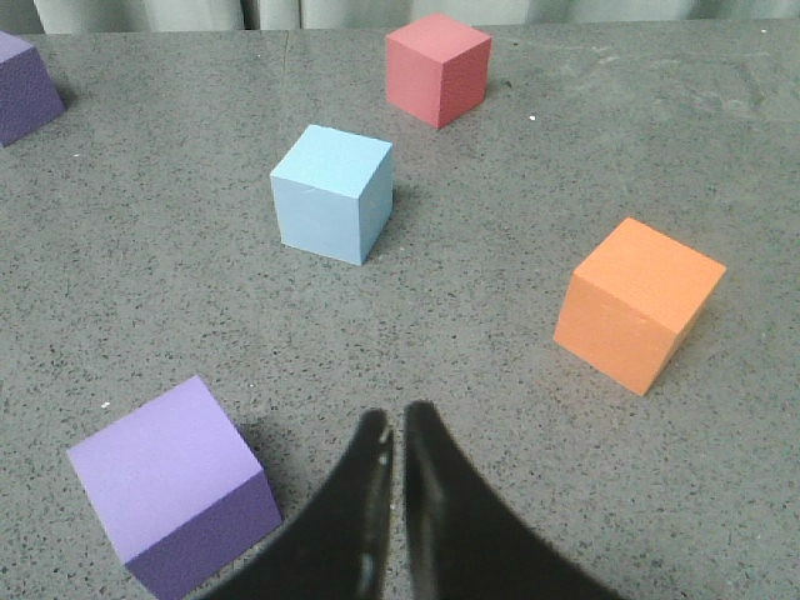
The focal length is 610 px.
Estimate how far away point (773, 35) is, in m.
0.625
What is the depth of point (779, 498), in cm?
31.4
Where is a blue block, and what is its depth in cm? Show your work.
Pixel: (331, 181)
Edges: (316, 252), (346, 132)
Span in the image = √((346 - 316)² + (252 - 132)²) = 124 px
Physical span ≈ 8.2 cm
Distance from the camera = focal length · physical span / span in the image = 610 · 8.2 / 124 = 40.3 cm
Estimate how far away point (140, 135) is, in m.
0.504
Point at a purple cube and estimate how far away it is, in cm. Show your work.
Pixel: (173, 480)
Edges: (132, 413), (221, 565)
Span in the image = √((221 - 132)² + (565 - 413)²) = 176 px
Physical span ≈ 8.0 cm
Distance from the camera = focal length · physical span / span in the image = 610 · 8.0 / 176 = 27.7 cm
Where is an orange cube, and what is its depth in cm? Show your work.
Pixel: (640, 290)
Edges: (592, 365), (669, 238)
Span in the image = √((669 - 592)² + (365 - 238)²) = 149 px
Physical span ≈ 8.4 cm
Distance from the camera = focal length · physical span / span in the image = 610 · 8.4 / 149 = 34.4 cm
